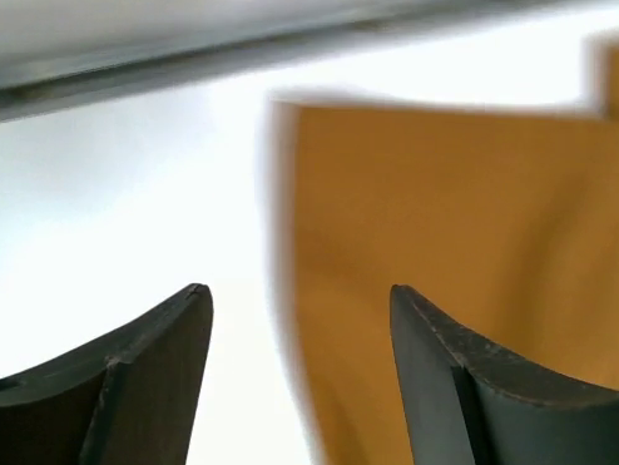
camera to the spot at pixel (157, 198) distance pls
Roughly 223 millimetres.

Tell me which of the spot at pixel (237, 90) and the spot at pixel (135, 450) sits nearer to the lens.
The spot at pixel (135, 450).

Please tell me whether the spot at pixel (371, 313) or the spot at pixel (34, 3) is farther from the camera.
The spot at pixel (371, 313).

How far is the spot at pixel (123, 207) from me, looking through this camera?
Roughly 222 millimetres.

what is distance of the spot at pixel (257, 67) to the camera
Roughly 216 millimetres.

